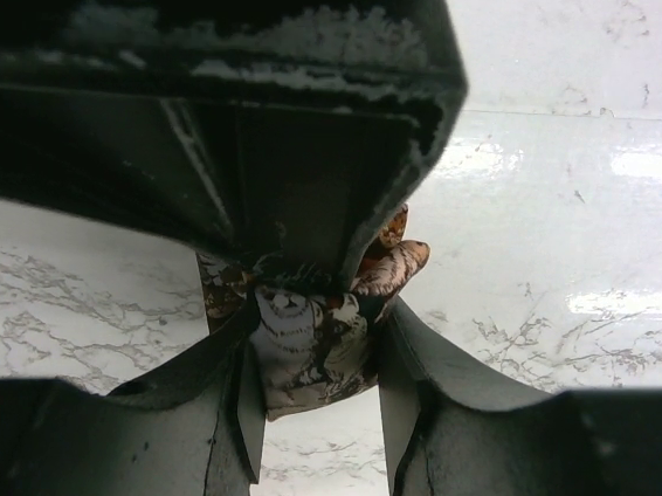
### How much distance separates the camera from the point at (253,215)?
It's roughly 6.8 centimetres from the lens.

### the point at (628,73) further than 20 centimetres from cam
(Y/N)
N

### Distance from camera: which is greater, the point at (485,400) or the point at (535,282)?
The point at (535,282) is deeper.

### Say which is nearer to the lens: the point at (476,209) or the point at (347,243).
The point at (347,243) is closer to the camera.

### Estimate how far the point at (253,215) lies from the point at (485,400) in the physical scene.
They're about 4.2 centimetres apart.

